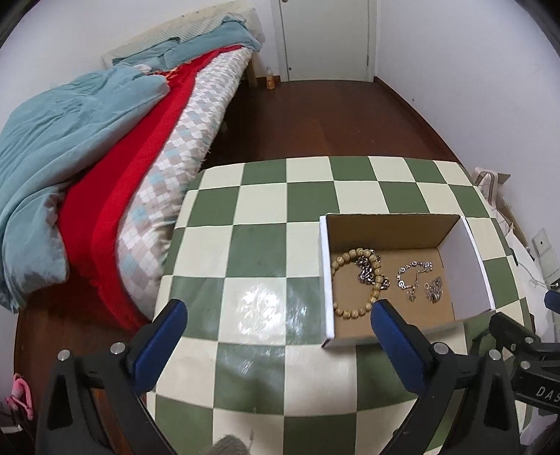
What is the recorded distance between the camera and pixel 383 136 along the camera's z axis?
1189mm

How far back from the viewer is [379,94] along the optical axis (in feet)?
5.25

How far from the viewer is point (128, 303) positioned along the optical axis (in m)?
0.31

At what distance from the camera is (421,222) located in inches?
8.68

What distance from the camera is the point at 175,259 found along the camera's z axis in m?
0.29

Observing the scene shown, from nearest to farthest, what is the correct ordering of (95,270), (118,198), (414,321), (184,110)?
(414,321), (95,270), (118,198), (184,110)

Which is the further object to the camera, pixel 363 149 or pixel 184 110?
pixel 363 149

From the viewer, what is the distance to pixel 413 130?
4.062ft

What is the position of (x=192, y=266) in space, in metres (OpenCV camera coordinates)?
(-0.118, 0.052, 0.281)

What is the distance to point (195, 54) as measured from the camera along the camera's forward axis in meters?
1.17

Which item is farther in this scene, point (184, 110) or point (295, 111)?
point (295, 111)

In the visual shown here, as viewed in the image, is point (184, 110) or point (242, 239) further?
point (184, 110)

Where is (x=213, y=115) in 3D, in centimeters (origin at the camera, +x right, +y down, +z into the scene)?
(-20.0, -34.2, 60.2)

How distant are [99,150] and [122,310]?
38.8 cm

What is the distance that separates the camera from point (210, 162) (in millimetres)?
1153

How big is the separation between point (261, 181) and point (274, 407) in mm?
321

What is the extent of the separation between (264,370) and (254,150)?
113.6 centimetres

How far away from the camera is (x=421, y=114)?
3.931 feet

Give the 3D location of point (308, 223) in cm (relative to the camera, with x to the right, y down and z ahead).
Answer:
(3.9, -0.6, 30.5)

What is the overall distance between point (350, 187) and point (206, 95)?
622 millimetres

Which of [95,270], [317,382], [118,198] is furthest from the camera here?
[118,198]

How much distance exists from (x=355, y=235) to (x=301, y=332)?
0.12m

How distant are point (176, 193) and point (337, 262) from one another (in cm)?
32.3
